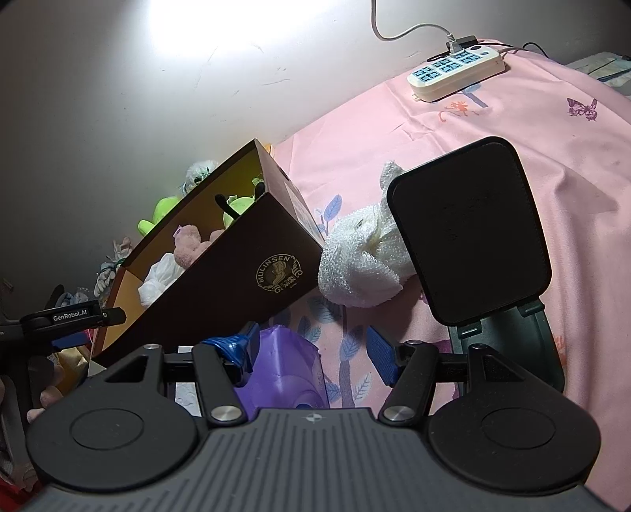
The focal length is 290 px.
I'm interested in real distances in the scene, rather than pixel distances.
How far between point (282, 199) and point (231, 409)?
220 mm

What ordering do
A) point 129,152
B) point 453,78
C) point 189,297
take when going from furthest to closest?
point 129,152 → point 453,78 → point 189,297

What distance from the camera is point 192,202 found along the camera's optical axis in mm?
421

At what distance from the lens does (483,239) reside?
0.412ft

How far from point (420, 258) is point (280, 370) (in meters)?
0.116

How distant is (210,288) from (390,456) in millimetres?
242

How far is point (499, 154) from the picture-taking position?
0.112m

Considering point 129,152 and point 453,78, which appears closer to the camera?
point 453,78

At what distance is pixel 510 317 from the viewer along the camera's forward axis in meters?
0.167

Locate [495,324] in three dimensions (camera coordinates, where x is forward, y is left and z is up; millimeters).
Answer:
(171, -124, -47)

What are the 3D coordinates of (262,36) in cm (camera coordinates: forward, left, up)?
(47.6, 10.8, 45.4)

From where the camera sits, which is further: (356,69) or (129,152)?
(129,152)

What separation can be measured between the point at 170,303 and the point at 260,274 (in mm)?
92

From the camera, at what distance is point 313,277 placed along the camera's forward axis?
0.966 feet

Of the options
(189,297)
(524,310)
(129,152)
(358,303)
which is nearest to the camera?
(524,310)

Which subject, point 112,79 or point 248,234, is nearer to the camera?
point 248,234

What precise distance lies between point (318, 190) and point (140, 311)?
1.152ft

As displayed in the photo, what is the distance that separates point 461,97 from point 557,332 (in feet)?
1.233

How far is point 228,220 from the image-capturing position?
348 millimetres

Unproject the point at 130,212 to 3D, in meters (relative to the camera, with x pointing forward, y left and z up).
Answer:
(0.755, 0.551, 0.131)

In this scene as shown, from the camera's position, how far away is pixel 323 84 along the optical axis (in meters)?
0.559

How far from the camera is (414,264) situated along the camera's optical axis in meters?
0.142

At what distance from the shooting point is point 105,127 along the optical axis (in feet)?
1.849
